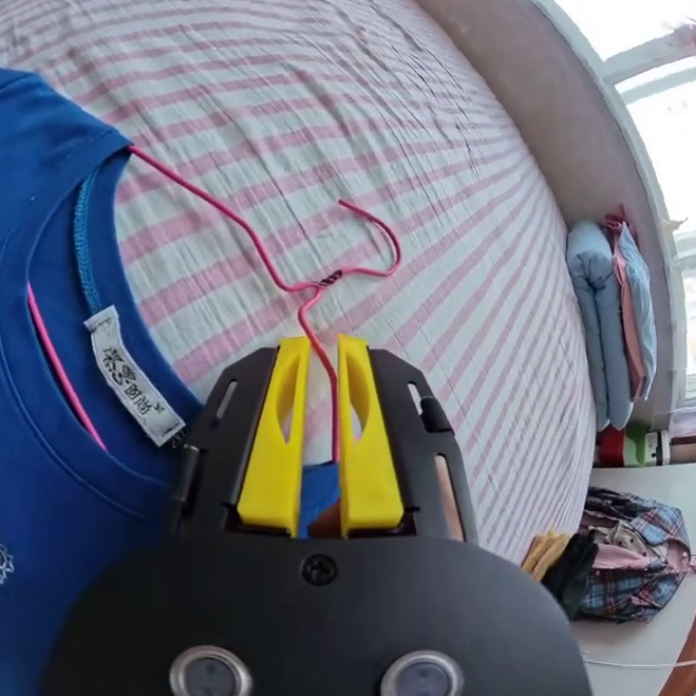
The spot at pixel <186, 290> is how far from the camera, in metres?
0.163 m
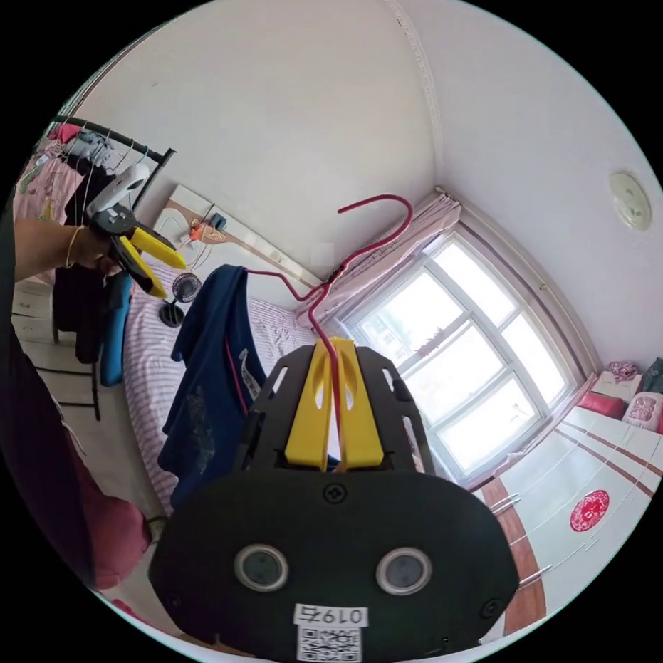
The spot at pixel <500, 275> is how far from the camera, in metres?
2.272 m
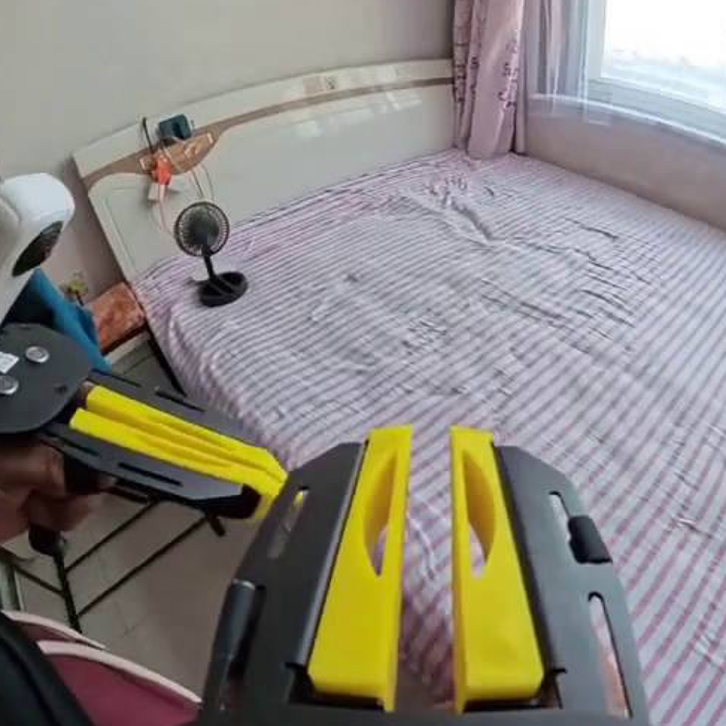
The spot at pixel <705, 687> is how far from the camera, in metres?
0.416 m
